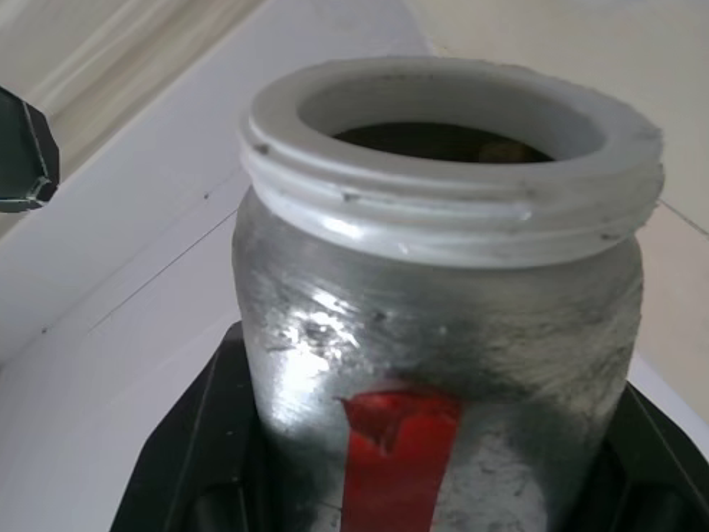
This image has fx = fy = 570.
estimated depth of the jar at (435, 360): 5 cm
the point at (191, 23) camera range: 85 cm
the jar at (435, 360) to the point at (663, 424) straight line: 4 cm
